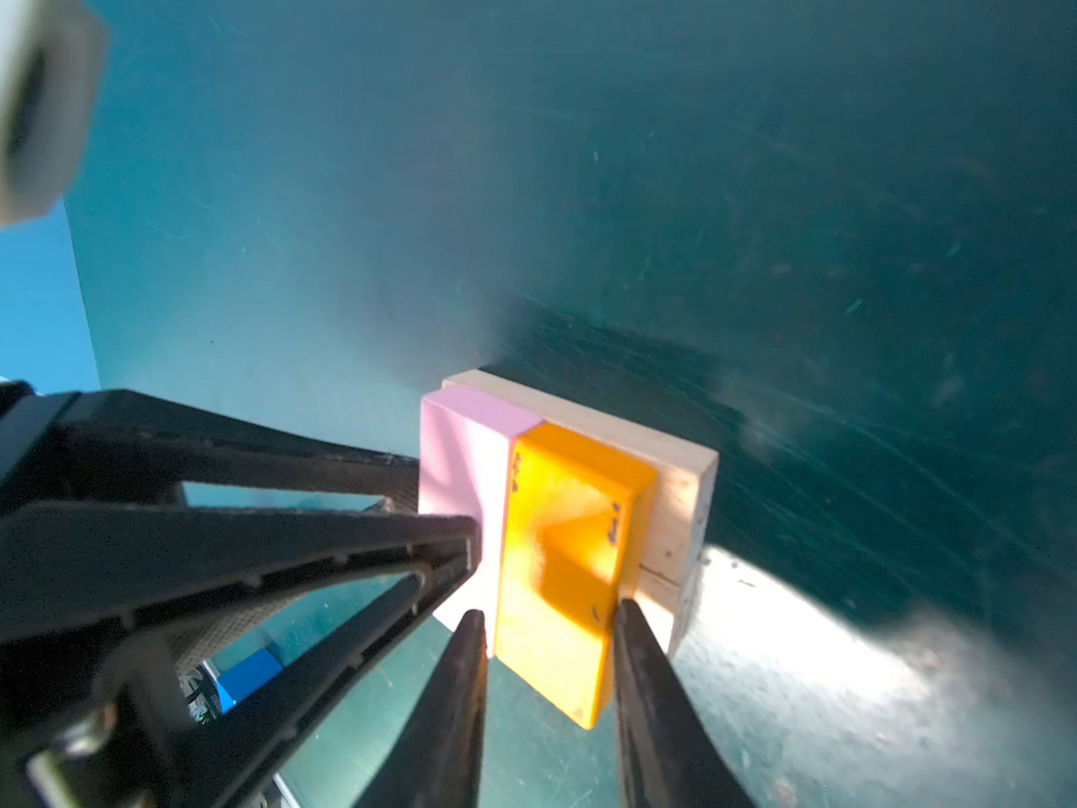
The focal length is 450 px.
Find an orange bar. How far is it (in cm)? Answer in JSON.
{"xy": [580, 500], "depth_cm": 8.7}
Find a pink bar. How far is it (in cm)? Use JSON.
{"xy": [472, 427], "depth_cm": 10.2}
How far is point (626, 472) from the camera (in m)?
0.089
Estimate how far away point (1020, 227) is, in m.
0.067
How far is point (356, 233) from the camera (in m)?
0.163
